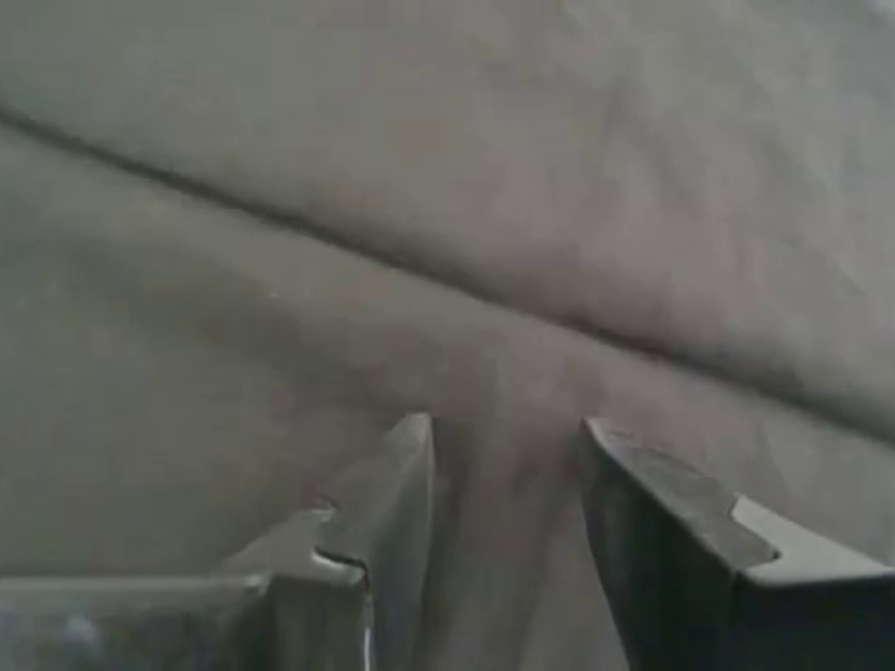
is the towel at [411, 168] more right than the gripper fingers
Answer in JSON.
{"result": false}
gripper pushed 2 cm where it points... still short of the towel at [411, 168]? Answer in JSON.
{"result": true}
gripper cam: up or down to line up with the towel at [411, 168]? Answer in JSON.
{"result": "up"}
